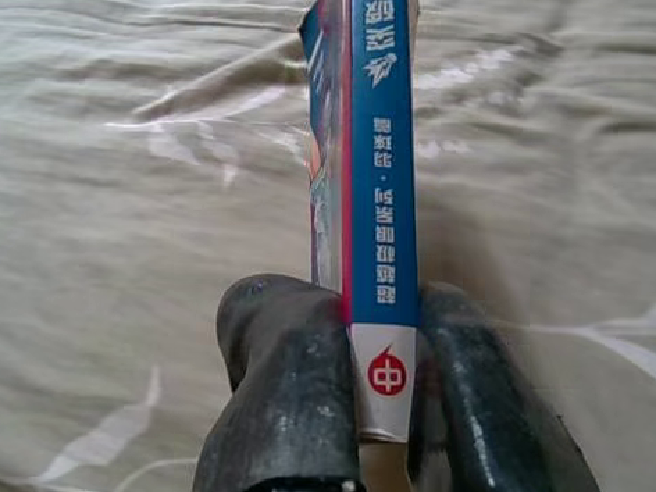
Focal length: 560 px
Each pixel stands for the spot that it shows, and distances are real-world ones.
> Determine the distance from pixel (x=164, y=395) to pixel (x=507, y=280).
7.1 inches.
> Depth order question: does pixel (x=164, y=395) come after pixel (x=507, y=102) going away from the camera?
No.
> For the log: distance between pixel (x=245, y=7) and pixel (x=644, y=489)?
15.0 inches.
> If I'm looking through this camera, how far away is pixel (x=139, y=339)?
11.5 inches.
> Determine whether pixel (x=644, y=489) is positioned at a distance of less than 18 inches from the camera.
Yes.
> How far is pixel (x=507, y=280) from me, looking through this camera?
10.9 inches.
> What's the length of the vector from pixel (x=139, y=339) to pixel (x=153, y=316)?
0.6 inches.
> Which of pixel (x=153, y=316) or pixel (x=245, y=7) is the shorter distance from the camera?
Pixel (x=153, y=316).
